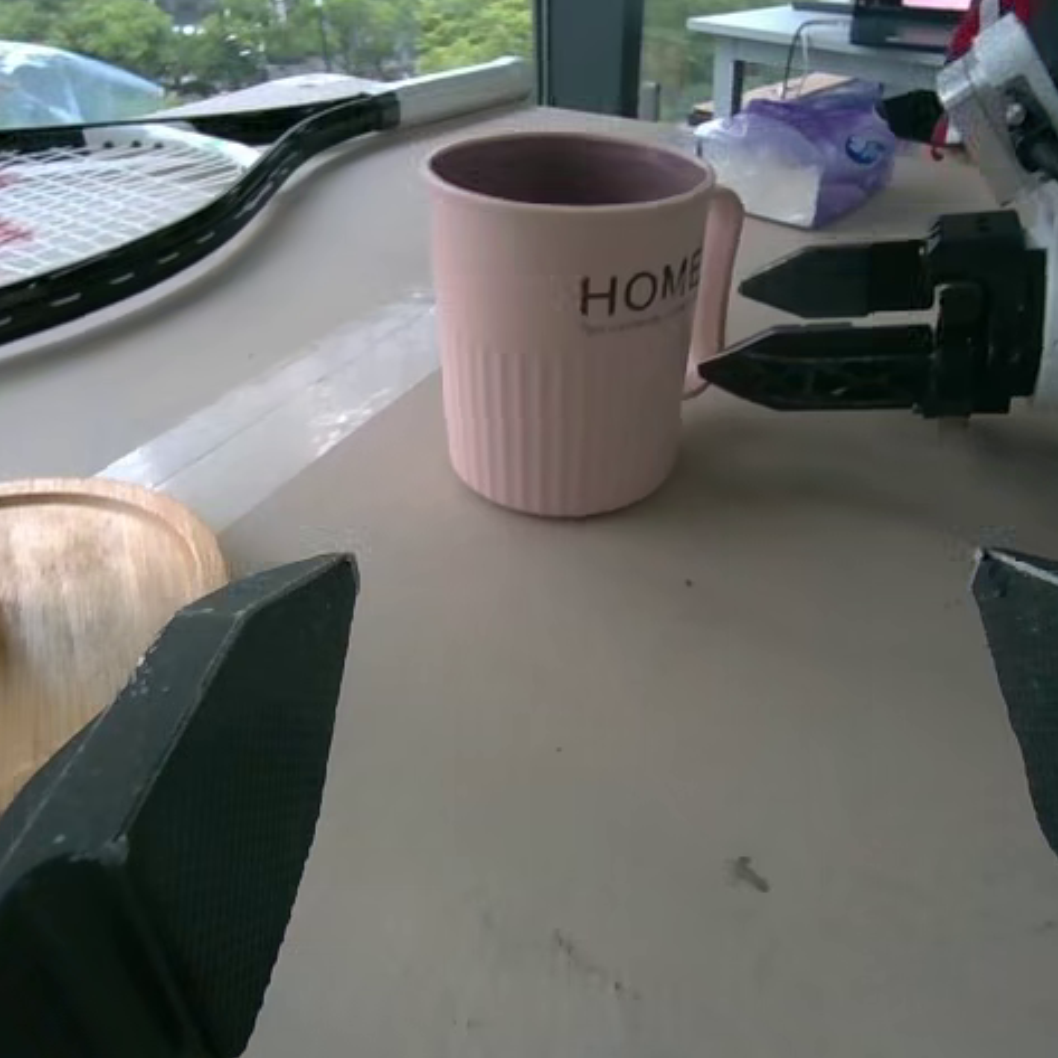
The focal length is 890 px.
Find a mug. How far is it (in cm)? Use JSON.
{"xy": [582, 247], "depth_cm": 21.7}
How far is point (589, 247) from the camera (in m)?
0.217
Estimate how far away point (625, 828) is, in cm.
18.3
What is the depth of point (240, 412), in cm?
31.5
